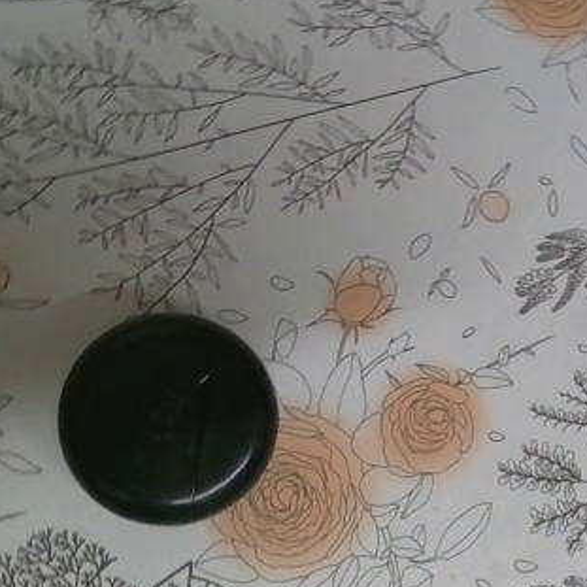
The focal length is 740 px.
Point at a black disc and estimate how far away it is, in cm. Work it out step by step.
Location: (168, 418)
Endpoints: (59, 419), (278, 419)
Size in the image = 278 − 59 = 219 px
Real size ≈ 4.8 cm
Distance = focal length × real size ÷ size in the image = 740 × 4.8 ÷ 219 = 16.2 cm
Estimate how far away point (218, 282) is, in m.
0.189
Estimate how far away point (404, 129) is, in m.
0.206
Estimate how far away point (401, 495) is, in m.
0.197
